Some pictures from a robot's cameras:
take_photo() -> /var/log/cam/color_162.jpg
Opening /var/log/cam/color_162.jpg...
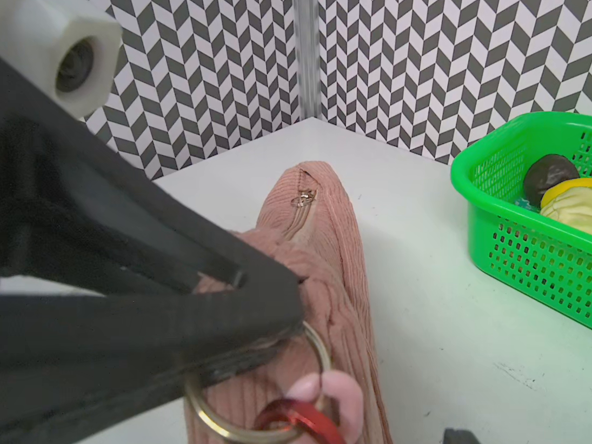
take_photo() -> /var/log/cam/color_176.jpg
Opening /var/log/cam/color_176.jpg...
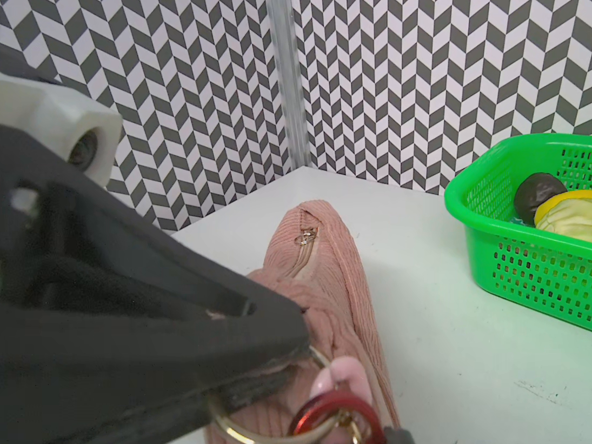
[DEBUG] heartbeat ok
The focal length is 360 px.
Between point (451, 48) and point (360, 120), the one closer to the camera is point (451, 48).
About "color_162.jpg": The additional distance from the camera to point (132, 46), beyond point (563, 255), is 23 cm.
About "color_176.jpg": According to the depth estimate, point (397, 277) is 40 cm from the camera.
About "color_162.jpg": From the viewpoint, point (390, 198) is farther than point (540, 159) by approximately 8 cm.
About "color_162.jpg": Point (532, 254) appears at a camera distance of 30 cm.
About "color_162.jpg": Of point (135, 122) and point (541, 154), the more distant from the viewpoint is point (135, 122).
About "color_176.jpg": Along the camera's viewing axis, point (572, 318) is 30 cm out.
